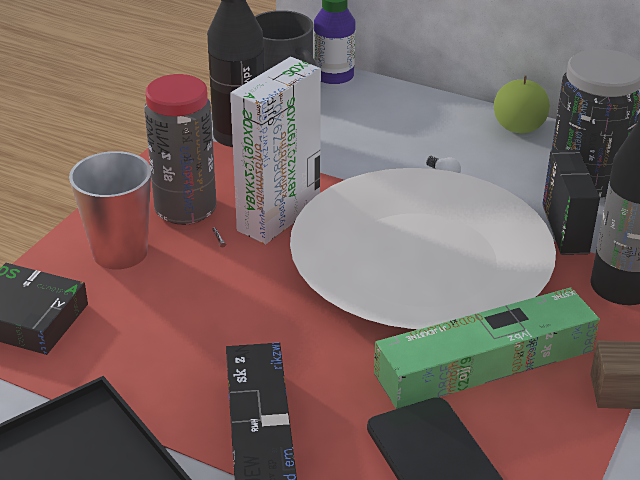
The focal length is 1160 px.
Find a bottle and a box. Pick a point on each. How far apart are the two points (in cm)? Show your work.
Bottle: pixel (334, 42), depth ≈ 137.4 cm
Box: pixel (276, 147), depth ≈ 109.9 cm
Gap across the image ≈ 15.8 cm
Depth gap = 137.4 - 109.9 = 27.5 cm
Distance = √(gap across the image² + depth gap²) = √(15.8² + 27.5²) = 31.7 cm
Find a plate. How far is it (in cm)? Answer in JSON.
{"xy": [421, 246], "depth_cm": 114.3}
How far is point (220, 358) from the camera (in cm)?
102.0
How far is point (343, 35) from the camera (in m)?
1.371
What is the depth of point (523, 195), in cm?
122.3
